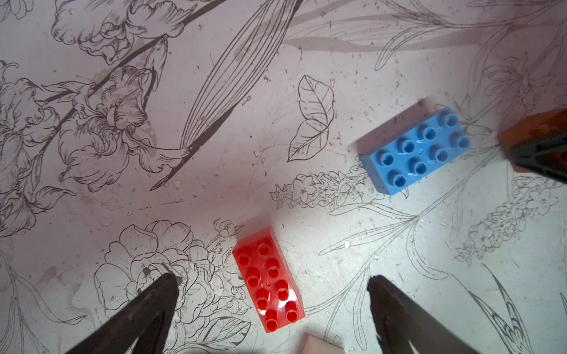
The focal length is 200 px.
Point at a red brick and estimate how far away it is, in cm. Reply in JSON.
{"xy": [268, 280], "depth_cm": 14.7}
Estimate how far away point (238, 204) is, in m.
0.17
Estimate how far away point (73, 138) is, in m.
0.17
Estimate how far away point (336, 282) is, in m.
0.16
